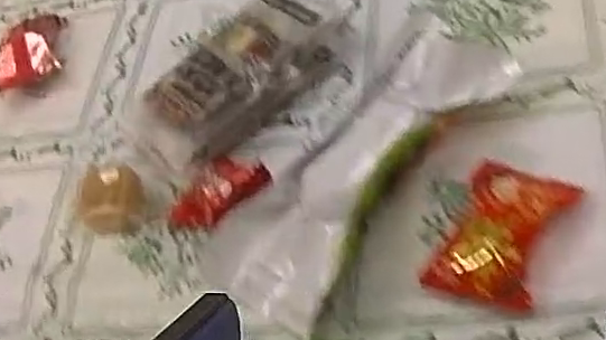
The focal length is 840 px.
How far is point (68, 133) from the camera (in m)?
0.320
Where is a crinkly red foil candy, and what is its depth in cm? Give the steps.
Pixel: (497, 236)
Opposite edges: (470, 301), (530, 173)
Span in the image = √((530 - 470)² + (301 - 173)²) = 141 px
Physical span ≈ 4.2 cm
Depth = focal length · physical span / span in the image = 840 · 4.2 / 141 = 25.0 cm
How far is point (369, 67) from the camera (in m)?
0.306
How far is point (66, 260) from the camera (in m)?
0.279
